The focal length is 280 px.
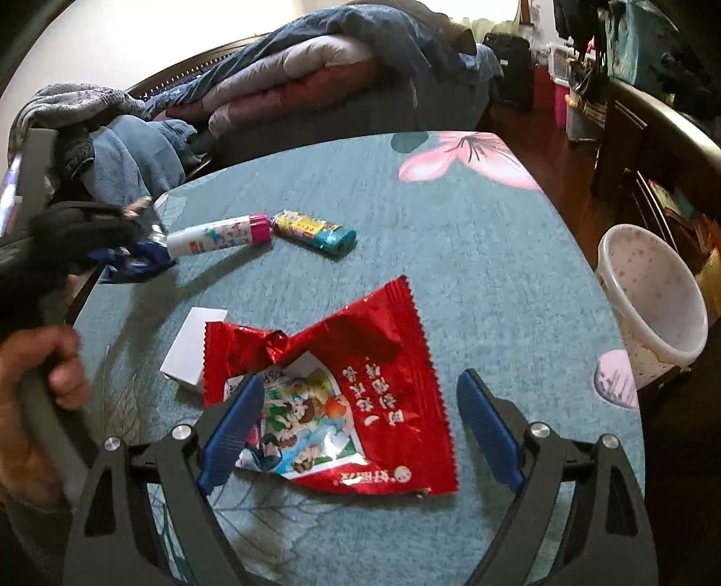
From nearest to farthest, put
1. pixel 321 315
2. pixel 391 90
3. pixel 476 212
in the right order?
pixel 321 315, pixel 476 212, pixel 391 90

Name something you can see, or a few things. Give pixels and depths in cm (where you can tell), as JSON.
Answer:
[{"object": "tablecloth", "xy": [451, 247], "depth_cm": 17.0}, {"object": "white dotted bin", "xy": [654, 292]}, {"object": "small white box", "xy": [189, 346], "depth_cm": 13.7}, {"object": "red snack wrapper", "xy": [388, 346], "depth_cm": 10.3}, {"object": "pink cap", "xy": [260, 228], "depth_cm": 19.7}, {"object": "blue wrapper", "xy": [135, 264], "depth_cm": 17.1}]

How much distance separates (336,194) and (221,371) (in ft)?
0.590

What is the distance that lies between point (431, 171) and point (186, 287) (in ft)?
0.795

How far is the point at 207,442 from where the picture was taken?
0.209 ft

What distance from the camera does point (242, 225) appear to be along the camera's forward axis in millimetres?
194

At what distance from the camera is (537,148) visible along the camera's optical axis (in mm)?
1255

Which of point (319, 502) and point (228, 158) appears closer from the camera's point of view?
point (319, 502)

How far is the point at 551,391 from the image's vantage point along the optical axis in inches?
4.07

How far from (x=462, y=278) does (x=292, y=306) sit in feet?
0.335

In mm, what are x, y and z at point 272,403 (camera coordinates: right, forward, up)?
(-39, 112, -46)

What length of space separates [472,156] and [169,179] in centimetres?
72.6

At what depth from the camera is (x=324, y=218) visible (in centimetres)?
21.4

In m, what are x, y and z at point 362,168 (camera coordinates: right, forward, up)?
(0.001, 0.259, 0.133)

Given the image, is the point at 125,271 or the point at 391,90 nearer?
the point at 125,271

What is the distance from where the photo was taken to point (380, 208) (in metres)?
0.210

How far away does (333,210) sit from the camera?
8.65 inches

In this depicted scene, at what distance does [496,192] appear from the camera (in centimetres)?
20.0
